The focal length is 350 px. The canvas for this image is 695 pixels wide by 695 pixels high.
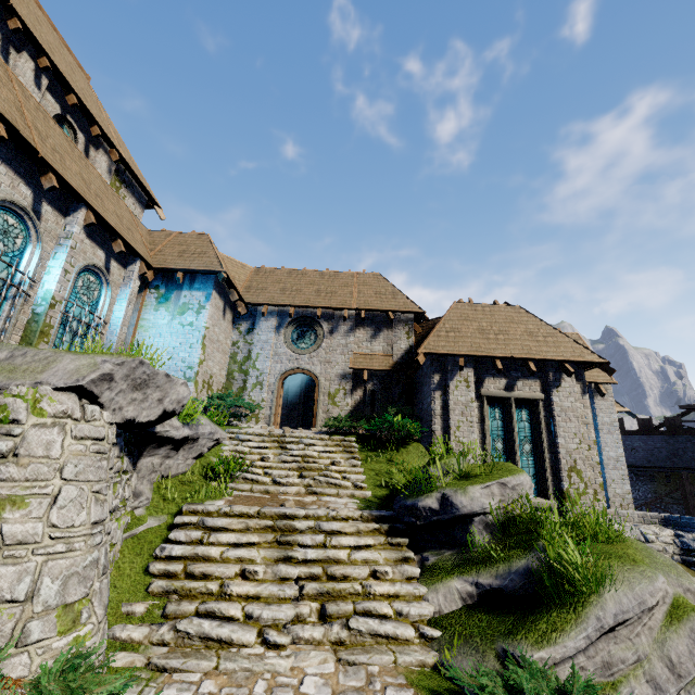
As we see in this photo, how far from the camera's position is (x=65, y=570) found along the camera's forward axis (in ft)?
13.0

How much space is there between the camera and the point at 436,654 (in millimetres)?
5199

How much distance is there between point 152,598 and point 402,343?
13277 mm

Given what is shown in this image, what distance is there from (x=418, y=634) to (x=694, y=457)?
35.4 metres

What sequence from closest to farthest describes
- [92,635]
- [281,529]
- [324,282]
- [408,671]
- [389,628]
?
[92,635], [408,671], [389,628], [281,529], [324,282]

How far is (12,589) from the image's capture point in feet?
11.8

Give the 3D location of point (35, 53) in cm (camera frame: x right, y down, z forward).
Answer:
(-1103, -1038, 1228)

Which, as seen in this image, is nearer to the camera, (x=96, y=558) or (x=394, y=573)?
(x=96, y=558)

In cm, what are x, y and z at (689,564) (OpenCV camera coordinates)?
(1156, 733, 1176)

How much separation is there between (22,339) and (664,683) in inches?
570

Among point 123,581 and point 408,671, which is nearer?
point 408,671

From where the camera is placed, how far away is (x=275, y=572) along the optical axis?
6121 mm

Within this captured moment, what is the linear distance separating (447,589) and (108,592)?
5.27 meters

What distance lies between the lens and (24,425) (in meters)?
4.32

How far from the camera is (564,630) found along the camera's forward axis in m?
4.73

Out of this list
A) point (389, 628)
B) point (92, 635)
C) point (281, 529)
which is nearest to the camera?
point (92, 635)

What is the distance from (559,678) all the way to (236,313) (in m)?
16.5

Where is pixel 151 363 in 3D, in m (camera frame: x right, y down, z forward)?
(-3.66, 0.29, 6.49)

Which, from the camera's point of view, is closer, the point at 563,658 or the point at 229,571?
the point at 563,658

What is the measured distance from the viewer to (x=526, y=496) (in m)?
6.93

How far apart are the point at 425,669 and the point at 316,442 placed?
23.8 ft

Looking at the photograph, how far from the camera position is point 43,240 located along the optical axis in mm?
9906

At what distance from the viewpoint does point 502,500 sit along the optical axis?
732cm
